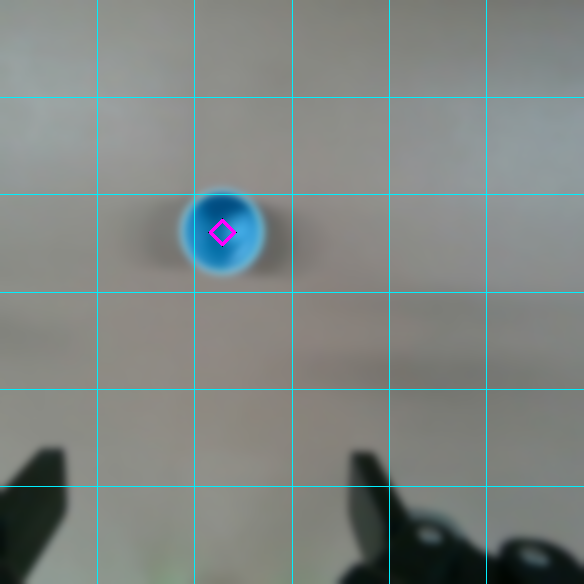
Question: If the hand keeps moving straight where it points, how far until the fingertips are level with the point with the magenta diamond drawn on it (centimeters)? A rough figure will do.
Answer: 41 cm.

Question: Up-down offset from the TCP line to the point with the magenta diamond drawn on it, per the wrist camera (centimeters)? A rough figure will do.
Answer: 8 cm up.

